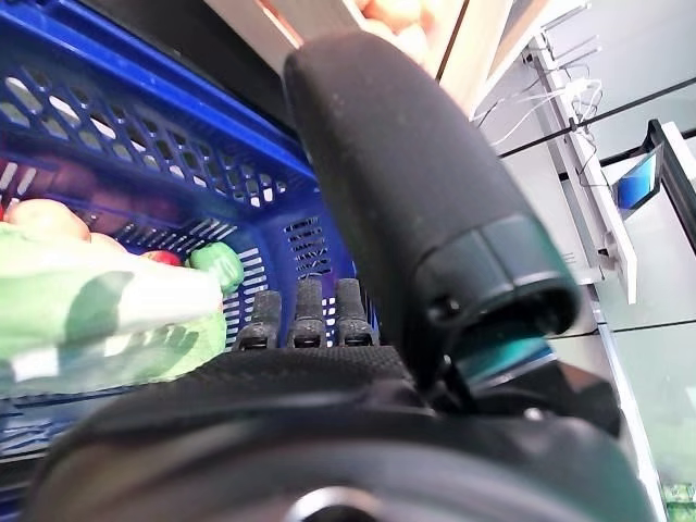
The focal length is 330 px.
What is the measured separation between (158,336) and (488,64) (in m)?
0.508

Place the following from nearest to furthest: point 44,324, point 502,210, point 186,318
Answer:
point 502,210
point 44,324
point 186,318

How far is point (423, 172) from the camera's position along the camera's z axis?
6.0 cm

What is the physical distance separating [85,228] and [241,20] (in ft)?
0.913

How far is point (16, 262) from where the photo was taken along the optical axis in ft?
0.963

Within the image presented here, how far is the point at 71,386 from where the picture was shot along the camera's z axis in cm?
33.6

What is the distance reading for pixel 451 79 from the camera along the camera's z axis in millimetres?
403

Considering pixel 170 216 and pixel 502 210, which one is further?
pixel 170 216

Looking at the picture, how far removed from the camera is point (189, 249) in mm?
496

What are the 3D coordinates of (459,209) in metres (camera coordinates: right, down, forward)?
(0.020, -0.008, 0.056)

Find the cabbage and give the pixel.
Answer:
(98,315)

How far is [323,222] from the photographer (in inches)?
17.72

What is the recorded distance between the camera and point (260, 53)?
12.13 inches

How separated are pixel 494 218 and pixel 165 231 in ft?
1.603

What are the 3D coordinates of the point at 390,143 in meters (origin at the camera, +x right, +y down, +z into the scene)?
(0.009, -0.021, 0.064)

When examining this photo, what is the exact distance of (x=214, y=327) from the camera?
45.4cm

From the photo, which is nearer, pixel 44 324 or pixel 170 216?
pixel 44 324

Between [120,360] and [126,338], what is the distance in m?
0.025
